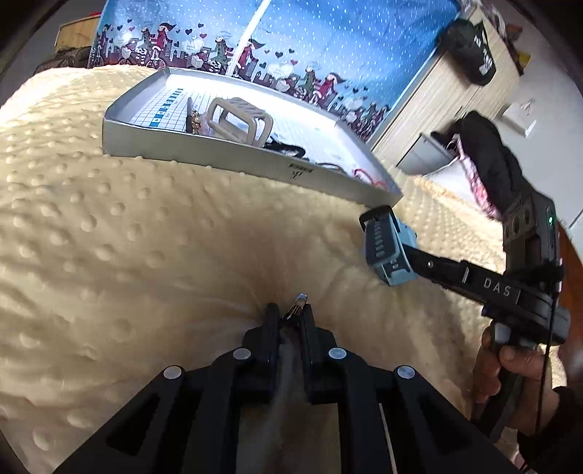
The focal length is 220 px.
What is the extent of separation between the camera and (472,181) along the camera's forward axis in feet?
2.20

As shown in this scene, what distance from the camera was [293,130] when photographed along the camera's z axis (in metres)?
0.31

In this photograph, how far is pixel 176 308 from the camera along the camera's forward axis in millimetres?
94

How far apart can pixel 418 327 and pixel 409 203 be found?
0.790 feet

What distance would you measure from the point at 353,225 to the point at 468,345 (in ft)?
0.65

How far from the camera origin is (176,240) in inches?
4.64

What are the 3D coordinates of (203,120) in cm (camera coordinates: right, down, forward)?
(-7.2, -11.4, 15.8)

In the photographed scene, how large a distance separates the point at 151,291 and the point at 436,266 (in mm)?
180

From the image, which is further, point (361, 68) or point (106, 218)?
point (361, 68)

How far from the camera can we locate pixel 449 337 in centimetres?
17.3

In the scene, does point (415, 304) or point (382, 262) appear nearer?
point (382, 262)

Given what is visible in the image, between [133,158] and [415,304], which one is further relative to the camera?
[415,304]

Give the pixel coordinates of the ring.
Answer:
[297,305]

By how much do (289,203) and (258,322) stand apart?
118 millimetres

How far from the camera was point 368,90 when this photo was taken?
771mm

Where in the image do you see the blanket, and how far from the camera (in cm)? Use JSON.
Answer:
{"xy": [120, 255], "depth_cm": 9.3}

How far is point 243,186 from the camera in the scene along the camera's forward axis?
17.6 centimetres

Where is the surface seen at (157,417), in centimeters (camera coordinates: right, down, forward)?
(-3.7, 4.6, 4.3)

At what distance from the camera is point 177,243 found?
0.12 m
